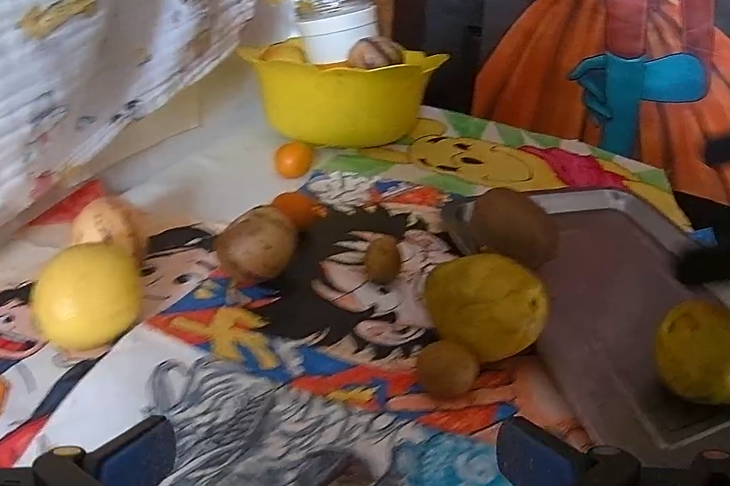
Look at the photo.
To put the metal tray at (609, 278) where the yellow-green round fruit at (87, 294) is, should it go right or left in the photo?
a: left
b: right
a: left
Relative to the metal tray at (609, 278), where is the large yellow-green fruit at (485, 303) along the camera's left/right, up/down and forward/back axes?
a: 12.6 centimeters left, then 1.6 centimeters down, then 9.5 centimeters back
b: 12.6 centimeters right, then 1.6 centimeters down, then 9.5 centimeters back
a: 12.6 centimeters left, then 1.6 centimeters down, then 9.5 centimeters back
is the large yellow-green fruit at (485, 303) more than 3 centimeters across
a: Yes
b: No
a: Yes
